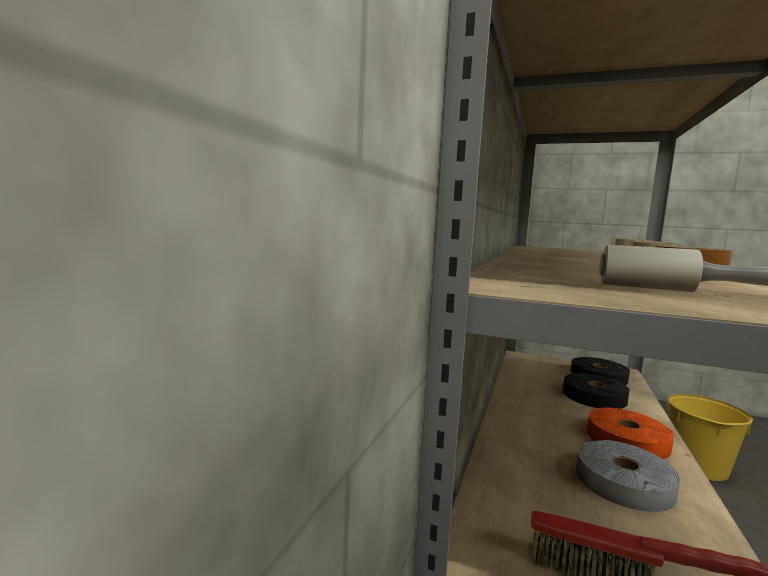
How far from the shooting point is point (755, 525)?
143.5 cm

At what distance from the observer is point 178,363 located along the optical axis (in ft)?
0.45

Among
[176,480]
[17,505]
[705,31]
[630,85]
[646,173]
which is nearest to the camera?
[17,505]

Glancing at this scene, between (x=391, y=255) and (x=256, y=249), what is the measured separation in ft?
0.53

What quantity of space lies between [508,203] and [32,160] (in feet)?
3.84

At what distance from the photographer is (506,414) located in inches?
41.80

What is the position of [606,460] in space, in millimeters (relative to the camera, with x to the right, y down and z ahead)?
(422, 327, 800)

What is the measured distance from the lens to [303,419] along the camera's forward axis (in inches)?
8.63

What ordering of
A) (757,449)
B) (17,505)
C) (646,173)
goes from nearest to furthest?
(17,505) < (757,449) < (646,173)

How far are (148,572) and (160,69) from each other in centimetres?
15.5

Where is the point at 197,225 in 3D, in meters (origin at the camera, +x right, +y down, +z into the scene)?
(-0.062, -0.021, 0.140)

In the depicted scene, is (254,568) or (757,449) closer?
(254,568)

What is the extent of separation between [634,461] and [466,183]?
0.70m

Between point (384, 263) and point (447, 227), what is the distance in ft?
0.47

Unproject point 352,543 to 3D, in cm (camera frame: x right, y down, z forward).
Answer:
(-2.3, 18.4, 30.3)

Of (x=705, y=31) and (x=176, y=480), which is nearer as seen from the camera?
(x=176, y=480)

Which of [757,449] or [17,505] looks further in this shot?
[757,449]

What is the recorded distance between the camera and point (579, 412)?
1093 mm

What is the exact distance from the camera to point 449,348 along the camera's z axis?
44.3 centimetres

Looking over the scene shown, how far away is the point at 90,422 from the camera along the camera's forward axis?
11.2 centimetres

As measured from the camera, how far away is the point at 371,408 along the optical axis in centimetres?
31.2

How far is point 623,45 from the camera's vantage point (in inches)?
29.01

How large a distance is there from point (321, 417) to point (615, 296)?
36.3 centimetres
